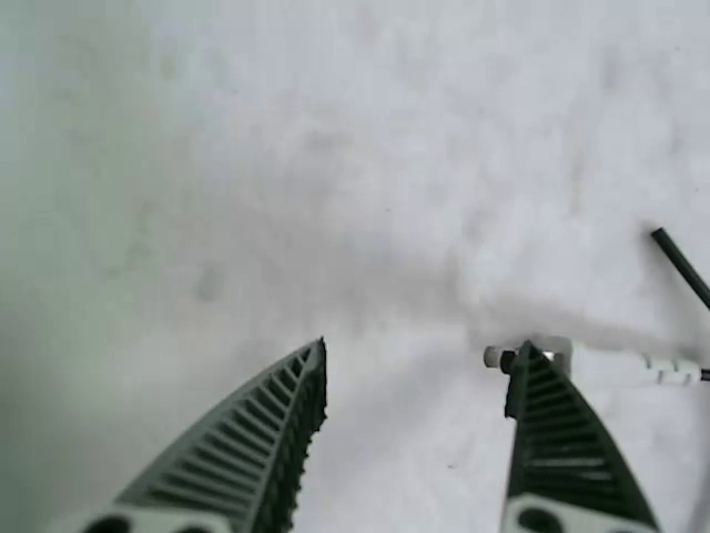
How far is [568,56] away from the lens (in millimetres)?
128

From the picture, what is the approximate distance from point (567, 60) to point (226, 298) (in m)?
0.110

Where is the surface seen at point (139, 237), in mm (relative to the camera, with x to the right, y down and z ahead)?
(-61, -8, 141)

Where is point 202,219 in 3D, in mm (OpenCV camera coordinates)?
(-43, -13, 139)

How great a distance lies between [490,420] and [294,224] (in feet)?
0.256

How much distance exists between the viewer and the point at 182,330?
144 mm

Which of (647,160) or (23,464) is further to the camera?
(23,464)

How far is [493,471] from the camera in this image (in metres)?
0.144

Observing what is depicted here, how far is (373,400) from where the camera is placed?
0.143 metres

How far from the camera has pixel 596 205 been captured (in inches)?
5.22

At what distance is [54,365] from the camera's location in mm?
148

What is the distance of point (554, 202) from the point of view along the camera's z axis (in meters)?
0.133

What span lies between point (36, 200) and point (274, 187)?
6.8 cm

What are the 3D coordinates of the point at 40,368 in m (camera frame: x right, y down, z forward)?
(-0.093, 0.030, 0.148)

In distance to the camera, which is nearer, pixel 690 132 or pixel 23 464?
pixel 690 132

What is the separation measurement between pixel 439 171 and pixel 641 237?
0.056 meters

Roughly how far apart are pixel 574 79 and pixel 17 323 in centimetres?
16.9

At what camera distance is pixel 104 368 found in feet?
0.482

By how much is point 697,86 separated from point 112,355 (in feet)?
0.571

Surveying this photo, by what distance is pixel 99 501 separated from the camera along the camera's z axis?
0.154 meters
